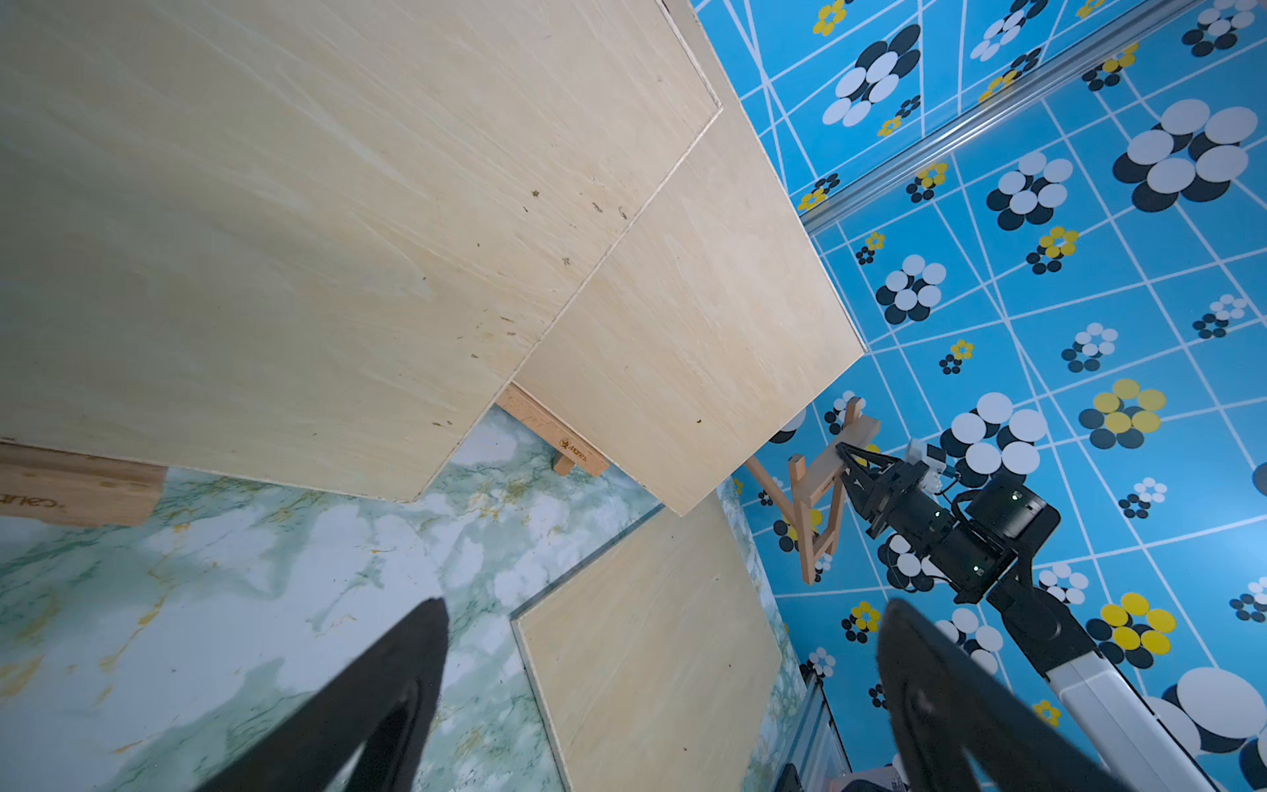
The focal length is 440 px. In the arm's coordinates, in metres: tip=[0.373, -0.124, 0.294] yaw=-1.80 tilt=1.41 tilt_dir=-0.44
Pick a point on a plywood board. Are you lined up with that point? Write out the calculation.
Plywood board: pixel (319, 202)
Going straight down, the gripper lands at: (178, 773)
Error right in the picture ≈ -0.105 m (measured in the arm's xy plane; from this camera angle, the point appears right of the landing spot)
Error up in the picture ≈ 0.137 m
Picture right, in the arm's axes = (cos(yaw), sin(yaw)) = (cos(-1.80), sin(-1.80)) = (-0.227, -0.974)
Picture up, in the arm's axes = (-sin(yaw), cos(yaw)) = (0.974, -0.227)
Move = error right · picture right + error up · picture up = -0.105 · (-0.227, -0.974) + 0.137 · (0.974, -0.227) = (0.157, 0.071) m
Goal = tip + move = (0.373, -0.124) + (0.157, 0.071) = (0.530, -0.053) m
Distance to move = √(0.157² + 0.071²) = 0.172 m
Lined up (within 0.02 m)? 0.172 ≥ 0.02, so no
